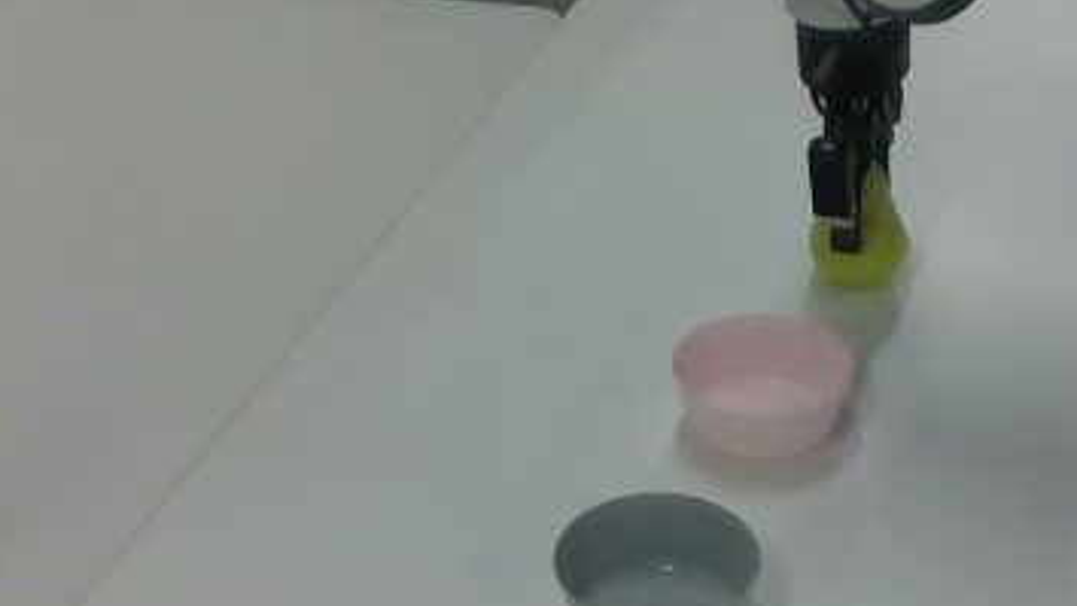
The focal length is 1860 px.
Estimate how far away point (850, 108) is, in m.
1.230
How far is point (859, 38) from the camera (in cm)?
119.8
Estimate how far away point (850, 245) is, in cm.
129.0
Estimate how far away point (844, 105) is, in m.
1.230
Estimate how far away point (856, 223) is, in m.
1.285
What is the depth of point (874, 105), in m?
1.268
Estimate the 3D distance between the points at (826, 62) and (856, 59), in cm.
2.1
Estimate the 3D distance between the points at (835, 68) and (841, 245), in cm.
13.4
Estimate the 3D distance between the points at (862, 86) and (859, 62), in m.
0.019
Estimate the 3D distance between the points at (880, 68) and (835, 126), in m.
0.049
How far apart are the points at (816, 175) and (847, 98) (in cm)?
5.3
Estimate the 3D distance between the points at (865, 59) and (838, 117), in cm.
4.8
